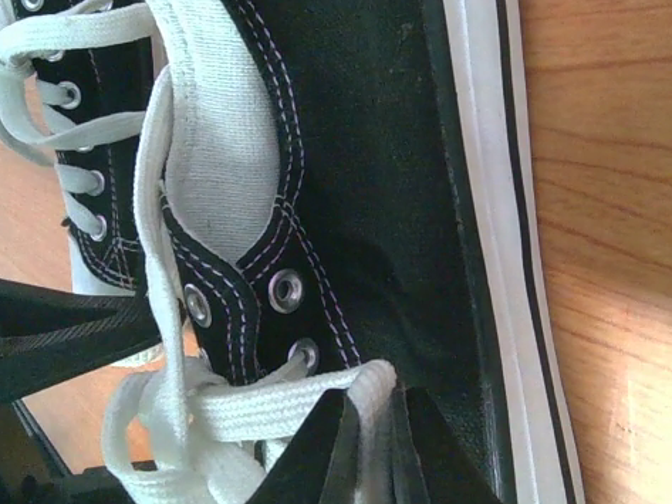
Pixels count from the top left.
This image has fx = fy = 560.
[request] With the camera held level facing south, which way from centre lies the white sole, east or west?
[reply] West.
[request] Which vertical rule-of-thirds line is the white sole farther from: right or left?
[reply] Left.
